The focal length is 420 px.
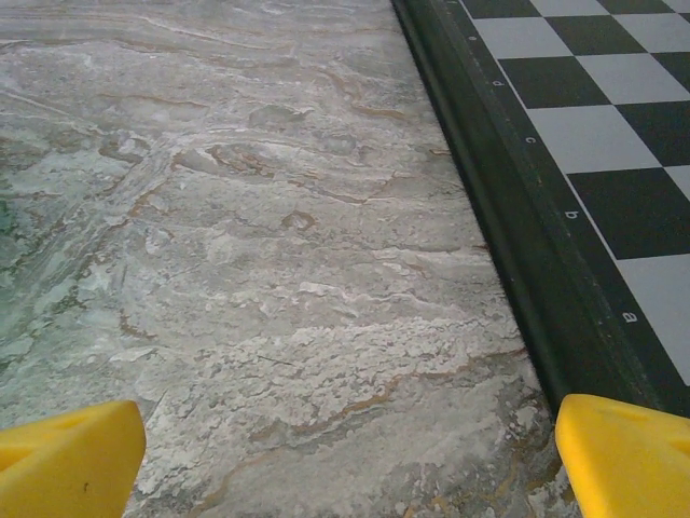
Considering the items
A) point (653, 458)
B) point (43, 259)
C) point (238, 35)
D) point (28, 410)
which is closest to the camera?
point (653, 458)

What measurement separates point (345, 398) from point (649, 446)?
0.314ft

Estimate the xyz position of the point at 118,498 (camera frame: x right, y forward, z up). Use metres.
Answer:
(-0.046, 0.085, -0.048)

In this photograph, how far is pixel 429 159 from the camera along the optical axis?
0.723 feet

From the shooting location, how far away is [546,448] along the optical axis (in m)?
0.139

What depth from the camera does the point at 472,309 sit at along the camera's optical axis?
0.170 metres

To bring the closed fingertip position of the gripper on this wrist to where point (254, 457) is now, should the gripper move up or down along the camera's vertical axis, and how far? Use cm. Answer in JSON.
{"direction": "down", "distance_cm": 2.8}

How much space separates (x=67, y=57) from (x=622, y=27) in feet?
1.078

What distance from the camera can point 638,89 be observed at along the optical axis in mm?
192

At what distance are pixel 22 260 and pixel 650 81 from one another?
294 mm

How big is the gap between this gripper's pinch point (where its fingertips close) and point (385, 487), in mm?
54

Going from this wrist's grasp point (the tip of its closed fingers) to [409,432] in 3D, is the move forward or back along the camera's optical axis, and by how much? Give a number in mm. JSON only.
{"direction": "forward", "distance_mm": 48}

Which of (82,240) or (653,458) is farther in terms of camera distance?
(82,240)

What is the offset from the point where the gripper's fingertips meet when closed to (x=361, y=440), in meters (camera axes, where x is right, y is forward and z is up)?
(0.004, 0.046, -0.025)

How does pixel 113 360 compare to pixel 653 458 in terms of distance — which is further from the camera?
pixel 113 360

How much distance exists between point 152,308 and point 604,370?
15.9 cm

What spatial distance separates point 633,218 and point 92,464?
0.171 m

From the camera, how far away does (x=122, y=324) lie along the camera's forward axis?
0.527 feet

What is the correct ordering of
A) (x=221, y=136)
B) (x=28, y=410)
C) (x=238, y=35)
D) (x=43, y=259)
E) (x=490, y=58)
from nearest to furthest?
(x=28, y=410) → (x=43, y=259) → (x=490, y=58) → (x=221, y=136) → (x=238, y=35)

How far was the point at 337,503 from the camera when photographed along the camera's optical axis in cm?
12.9

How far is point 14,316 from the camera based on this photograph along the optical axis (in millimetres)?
161

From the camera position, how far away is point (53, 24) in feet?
0.942

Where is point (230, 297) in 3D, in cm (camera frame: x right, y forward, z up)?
(-4.7, 16.9, -1.5)

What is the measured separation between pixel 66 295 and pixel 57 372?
33 millimetres

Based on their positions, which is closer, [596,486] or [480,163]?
[596,486]

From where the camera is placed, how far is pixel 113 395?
146mm

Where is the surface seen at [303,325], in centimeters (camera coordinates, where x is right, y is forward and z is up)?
(-1.7, 16.3, -2.5)
